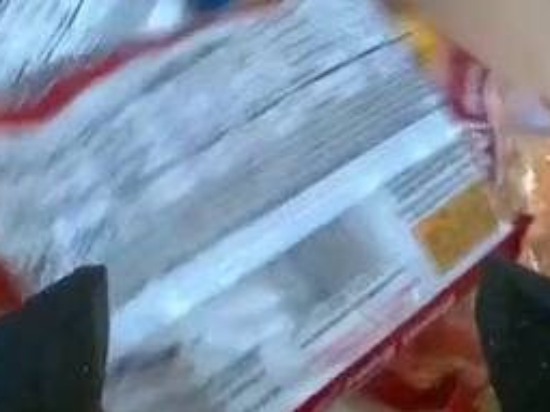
Which of these is closer to the viewer: pixel (x=48, y=31) or pixel (x=257, y=341)? Answer: pixel (x=257, y=341)
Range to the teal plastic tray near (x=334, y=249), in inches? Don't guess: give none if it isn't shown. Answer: none
I'm trying to figure out if pixel (x=279, y=154) or pixel (x=387, y=404) is closer to the camera. Which? Answer: Pixel (x=279, y=154).
